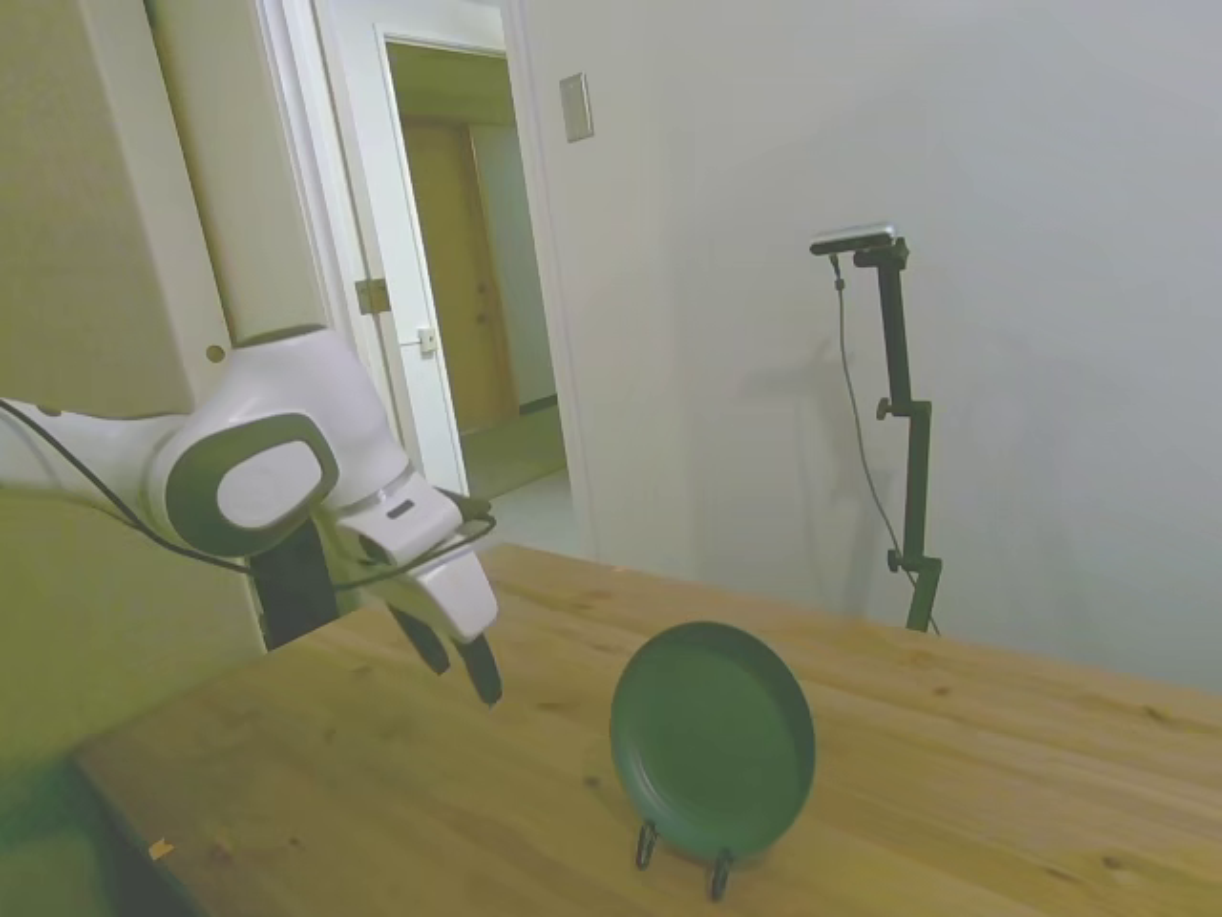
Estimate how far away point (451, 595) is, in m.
0.557
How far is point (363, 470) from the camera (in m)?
0.562
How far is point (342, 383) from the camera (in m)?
0.542
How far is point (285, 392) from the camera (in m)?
0.517
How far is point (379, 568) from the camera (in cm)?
64.0
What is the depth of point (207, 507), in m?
0.473
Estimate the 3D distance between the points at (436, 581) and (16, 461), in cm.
27.9
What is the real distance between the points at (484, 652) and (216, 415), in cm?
28.0
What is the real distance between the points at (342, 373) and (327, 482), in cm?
8.1
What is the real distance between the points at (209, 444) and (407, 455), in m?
0.152
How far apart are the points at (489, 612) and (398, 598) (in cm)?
11.2
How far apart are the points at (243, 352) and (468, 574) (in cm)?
22.2
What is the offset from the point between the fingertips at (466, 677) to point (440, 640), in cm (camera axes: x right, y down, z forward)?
-3.0, -2.8, 2.3
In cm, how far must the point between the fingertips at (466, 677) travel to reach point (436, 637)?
5.0
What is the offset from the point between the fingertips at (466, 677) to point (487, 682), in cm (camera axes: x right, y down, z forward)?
2.7, -0.8, -4.6
